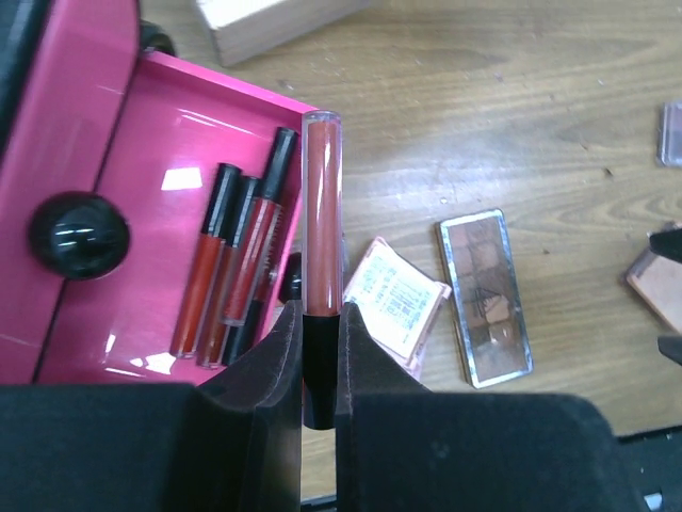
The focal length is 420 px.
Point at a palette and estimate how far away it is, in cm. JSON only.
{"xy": [474, 240], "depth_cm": 31.3}
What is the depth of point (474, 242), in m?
0.313
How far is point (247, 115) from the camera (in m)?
0.215
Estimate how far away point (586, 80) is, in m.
0.336
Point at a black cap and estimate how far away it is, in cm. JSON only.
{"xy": [228, 175], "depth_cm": 21.1}
